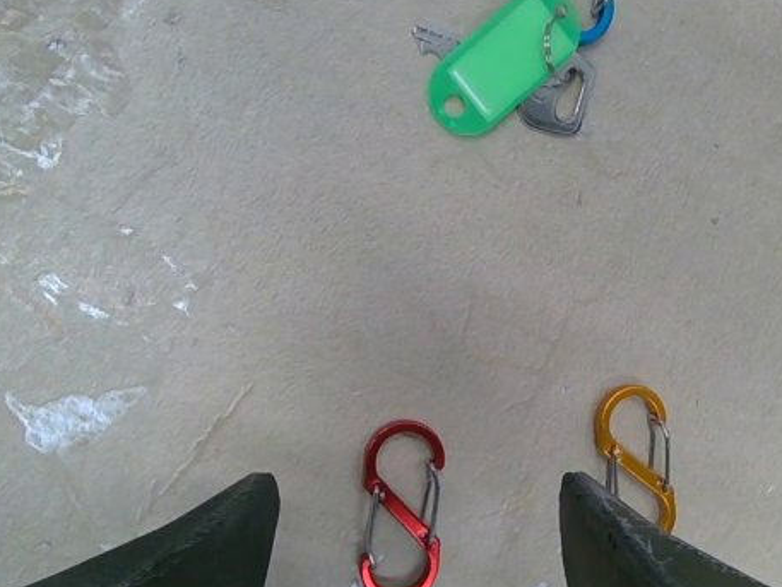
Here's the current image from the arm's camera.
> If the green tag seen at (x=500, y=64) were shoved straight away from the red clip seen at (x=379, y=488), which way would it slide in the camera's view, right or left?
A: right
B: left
A
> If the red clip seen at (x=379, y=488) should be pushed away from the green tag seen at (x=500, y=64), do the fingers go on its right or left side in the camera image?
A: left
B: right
B
